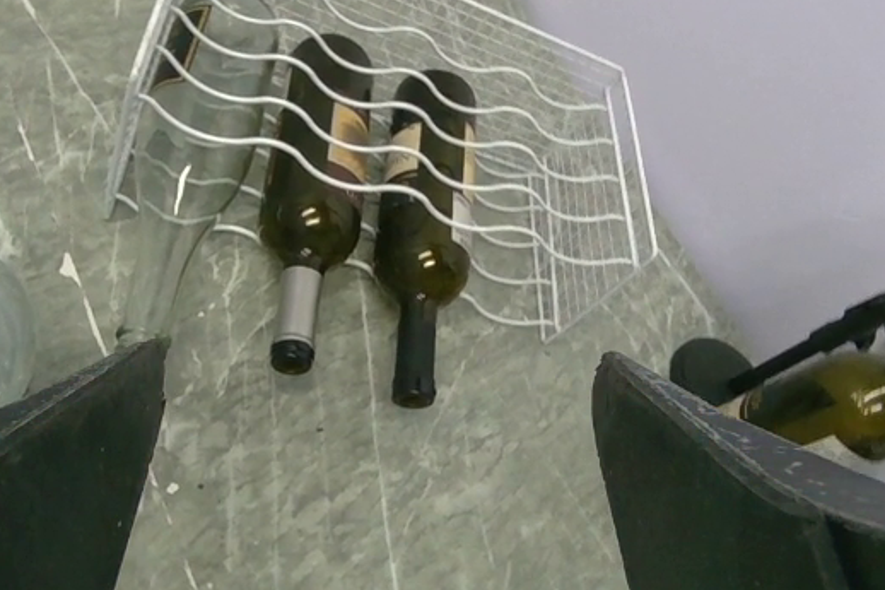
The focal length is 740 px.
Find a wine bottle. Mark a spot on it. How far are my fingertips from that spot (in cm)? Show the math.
Where the fingertips would meet: at (376, 360), depth ≈ 14.9 cm
Wine bottle: at (853, 395), depth ≈ 46.2 cm
Forward = object depth - fingertip depth = 46.2 - 14.9 = 31.3 cm
Right of the fingertips ≈ 28.9 cm
Down from the fingertips ≈ 6.0 cm
Total distance = sqrt(forward^2 + right^2 + down^2) = sqrt(31.3^2 + 28.9^2 + 6.0^2) = 43.0 cm
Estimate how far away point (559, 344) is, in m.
0.649
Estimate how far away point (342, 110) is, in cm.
55.8
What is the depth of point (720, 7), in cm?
75.7
